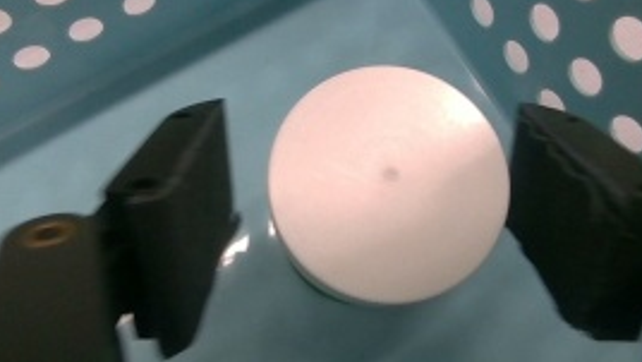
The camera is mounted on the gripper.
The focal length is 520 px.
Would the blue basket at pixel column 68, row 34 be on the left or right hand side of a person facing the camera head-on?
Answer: right
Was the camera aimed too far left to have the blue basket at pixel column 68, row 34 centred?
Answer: no
